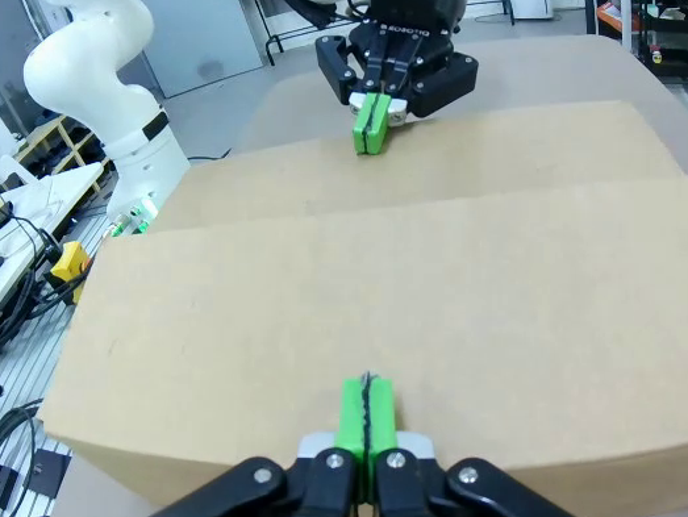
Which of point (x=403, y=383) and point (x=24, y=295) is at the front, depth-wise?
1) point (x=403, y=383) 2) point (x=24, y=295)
1

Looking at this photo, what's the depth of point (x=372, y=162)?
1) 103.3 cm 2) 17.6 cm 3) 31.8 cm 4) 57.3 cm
3

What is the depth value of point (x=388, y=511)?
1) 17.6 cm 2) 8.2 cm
2

